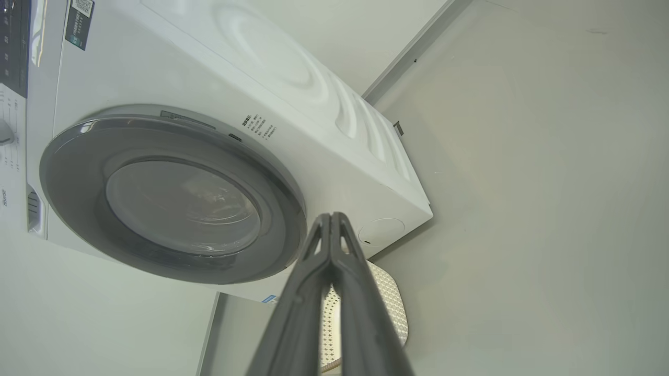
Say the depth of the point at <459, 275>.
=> 50.6 centimetres
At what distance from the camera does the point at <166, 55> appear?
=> 31.8 centimetres
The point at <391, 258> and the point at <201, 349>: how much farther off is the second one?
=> 54.5 centimetres
